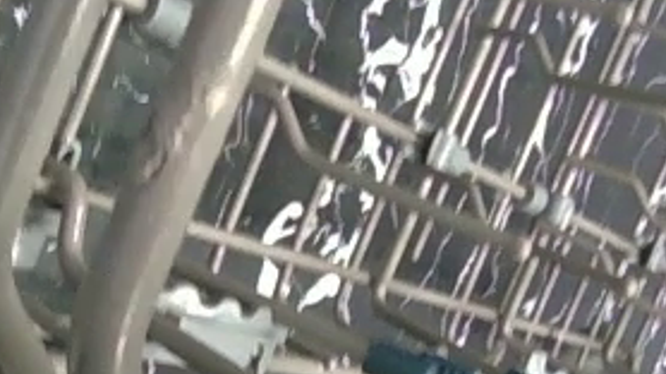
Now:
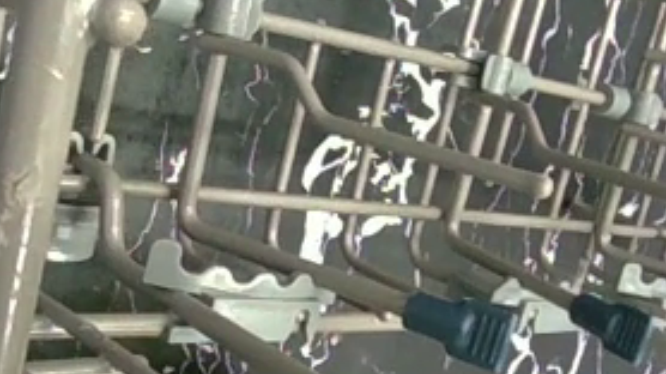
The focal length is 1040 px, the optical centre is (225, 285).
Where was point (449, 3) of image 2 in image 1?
[410, 94]
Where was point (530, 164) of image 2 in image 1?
[456, 252]
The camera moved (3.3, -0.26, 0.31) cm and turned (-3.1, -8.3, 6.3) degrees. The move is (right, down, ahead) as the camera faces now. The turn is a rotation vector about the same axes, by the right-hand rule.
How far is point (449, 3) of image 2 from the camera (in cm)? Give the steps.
Same point in image 1: (410, 94)
Lens distortion: small
With the camera's turn undone = (410, 94) rotated by (3.1, 8.3, -6.3) degrees = (547, -2)
Disparity in x = 547 − 449 = 98 px
Pixels from centre = 547 − 225 = 322 px
Depth = (focal length × move right − pixels from centre × move ahead) ÷ disparity = (1040 × 3.3 − 322 × 0.31) ÷ 98 = (3432 − 99.82) ÷ 98 = 3332.18 ÷ 98 = 34.0 cm
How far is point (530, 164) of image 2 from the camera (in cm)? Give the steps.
Same point in image 1: (456, 252)
Lens distortion: small
With the camera's turn undone = (456, 252) rotated by (3.1, 8.3, -6.3) degrees = (613, 158)
Disparity in x = 613 − 530 = 83 px
Pixels from centre = 613 − 225 = 388 px
Depth = (focal length × move right − pixels from centre × move ahead) ÷ disparity = (1040 × 3.3 − 388 × 0.31) ÷ 83 = (3432 − 120.28) ÷ 83 = 3311.72 ÷ 83 = 39.9 cm
